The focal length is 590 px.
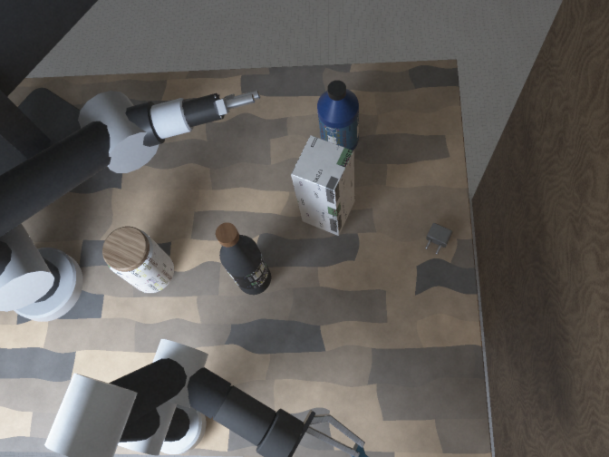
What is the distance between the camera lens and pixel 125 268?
899mm

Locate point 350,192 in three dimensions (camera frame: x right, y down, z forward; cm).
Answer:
(7.5, -5.9, 97.8)

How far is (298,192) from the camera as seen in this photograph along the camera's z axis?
92.5 cm

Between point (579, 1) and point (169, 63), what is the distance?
4.855 ft

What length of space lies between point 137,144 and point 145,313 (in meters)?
0.29

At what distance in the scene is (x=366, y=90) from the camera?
1.13m

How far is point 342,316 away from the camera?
986 millimetres

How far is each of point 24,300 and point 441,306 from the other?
67.0cm

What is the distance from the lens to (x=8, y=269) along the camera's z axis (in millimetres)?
874

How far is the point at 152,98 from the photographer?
1.17m

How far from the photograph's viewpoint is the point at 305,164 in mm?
872

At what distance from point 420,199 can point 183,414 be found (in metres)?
0.53

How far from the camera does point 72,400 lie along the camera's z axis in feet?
1.87

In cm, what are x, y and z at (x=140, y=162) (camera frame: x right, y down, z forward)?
(-28.9, -11.6, 104.2)

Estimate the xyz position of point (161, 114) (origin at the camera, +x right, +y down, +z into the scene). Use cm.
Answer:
(-23.8, -19.0, 98.6)

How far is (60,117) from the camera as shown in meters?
1.16
